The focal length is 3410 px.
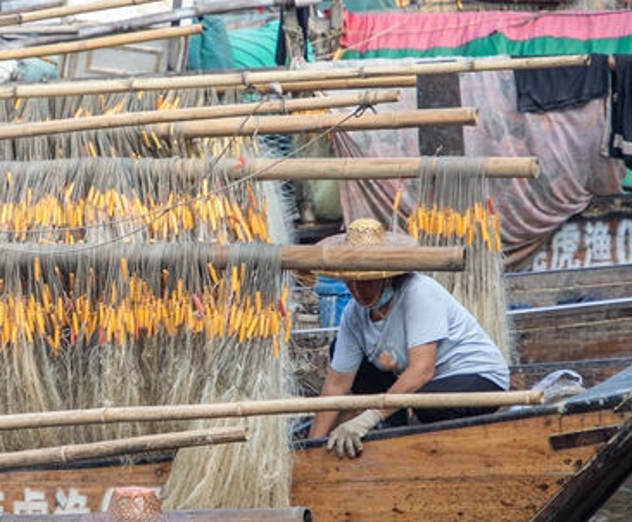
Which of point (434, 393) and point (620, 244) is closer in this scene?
point (434, 393)

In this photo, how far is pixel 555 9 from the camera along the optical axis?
22844 millimetres

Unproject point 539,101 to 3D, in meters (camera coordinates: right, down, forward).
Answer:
(1.38, -0.98, 21.01)

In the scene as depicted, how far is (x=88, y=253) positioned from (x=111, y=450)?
48.0 inches

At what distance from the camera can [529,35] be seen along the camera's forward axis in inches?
855

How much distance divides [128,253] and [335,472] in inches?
46.4

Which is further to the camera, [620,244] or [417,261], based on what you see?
[620,244]

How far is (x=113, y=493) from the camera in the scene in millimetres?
10701

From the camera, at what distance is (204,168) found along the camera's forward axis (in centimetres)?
1395

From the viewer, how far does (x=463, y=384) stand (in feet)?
47.3

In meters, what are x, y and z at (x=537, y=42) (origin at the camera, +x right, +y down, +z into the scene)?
(1.41, -1.39, 21.73)

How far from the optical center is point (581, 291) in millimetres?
20474

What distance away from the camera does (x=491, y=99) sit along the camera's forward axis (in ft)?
69.7

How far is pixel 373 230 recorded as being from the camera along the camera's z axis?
47.9ft

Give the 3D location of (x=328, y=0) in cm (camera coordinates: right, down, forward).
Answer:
(7, -148, 1941)

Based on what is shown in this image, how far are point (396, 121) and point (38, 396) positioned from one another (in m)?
1.81

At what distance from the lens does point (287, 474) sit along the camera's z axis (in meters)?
13.2

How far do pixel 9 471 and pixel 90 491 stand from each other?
331 millimetres

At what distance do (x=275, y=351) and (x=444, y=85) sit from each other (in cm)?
637

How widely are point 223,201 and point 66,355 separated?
93 centimetres
